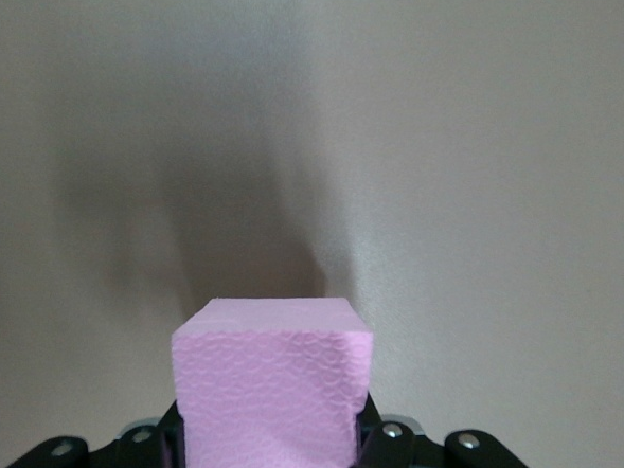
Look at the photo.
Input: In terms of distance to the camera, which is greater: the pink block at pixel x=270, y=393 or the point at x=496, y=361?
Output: the point at x=496, y=361
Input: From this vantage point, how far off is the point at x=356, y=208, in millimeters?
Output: 211 millimeters
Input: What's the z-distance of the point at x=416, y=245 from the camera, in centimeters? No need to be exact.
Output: 21 centimeters
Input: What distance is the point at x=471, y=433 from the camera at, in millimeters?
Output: 108 millimeters
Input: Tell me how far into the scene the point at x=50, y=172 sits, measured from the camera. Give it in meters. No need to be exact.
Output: 0.20 meters
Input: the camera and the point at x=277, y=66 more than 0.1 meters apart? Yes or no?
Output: yes
